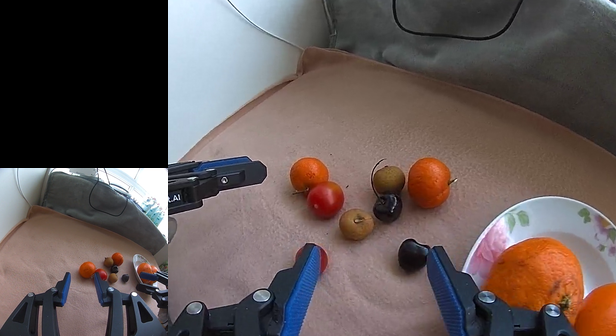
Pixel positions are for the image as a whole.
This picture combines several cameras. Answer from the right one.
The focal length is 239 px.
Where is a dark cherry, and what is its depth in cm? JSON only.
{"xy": [413, 255], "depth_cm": 16.2}
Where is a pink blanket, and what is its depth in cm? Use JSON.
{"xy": [369, 120], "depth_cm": 28.7}
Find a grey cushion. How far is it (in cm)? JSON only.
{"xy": [524, 42], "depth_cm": 17.9}
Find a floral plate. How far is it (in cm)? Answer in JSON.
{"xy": [543, 208], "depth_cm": 15.1}
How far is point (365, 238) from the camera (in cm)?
19.1
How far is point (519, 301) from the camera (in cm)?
9.0
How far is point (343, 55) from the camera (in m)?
0.373
